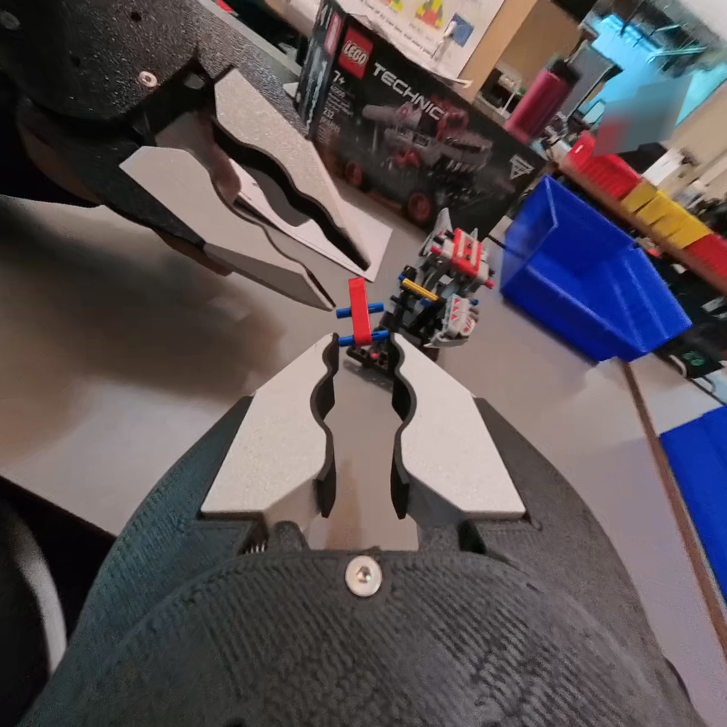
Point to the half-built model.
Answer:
(440, 291)

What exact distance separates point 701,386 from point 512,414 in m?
0.589

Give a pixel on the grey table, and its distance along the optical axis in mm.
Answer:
(165, 354), 184 mm

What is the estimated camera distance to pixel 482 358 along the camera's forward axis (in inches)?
12.81

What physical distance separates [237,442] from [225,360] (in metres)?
0.136

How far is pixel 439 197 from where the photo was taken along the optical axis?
39.7cm

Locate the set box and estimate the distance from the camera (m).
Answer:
[413,130], 0.355 m

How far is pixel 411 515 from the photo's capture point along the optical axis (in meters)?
0.077

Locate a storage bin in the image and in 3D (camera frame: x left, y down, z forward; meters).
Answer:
(582, 283), at (-0.437, -0.160, 0.609)

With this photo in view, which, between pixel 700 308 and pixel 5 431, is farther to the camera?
pixel 700 308

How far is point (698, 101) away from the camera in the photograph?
4.782 m

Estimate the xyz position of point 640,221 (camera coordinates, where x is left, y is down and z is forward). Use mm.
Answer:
(-1280, -656, 1408)

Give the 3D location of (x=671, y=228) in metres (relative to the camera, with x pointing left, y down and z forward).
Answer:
(-1.453, -0.636, 1.438)

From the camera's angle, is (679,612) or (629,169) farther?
(629,169)

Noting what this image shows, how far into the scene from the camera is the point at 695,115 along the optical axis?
15.861 feet

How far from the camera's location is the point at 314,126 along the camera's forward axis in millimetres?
380

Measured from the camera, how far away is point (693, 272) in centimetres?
156.9

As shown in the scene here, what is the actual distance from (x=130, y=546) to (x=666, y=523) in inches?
17.46

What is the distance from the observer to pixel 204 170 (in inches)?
5.19

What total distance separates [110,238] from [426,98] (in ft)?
1.114

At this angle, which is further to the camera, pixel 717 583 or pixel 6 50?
pixel 717 583
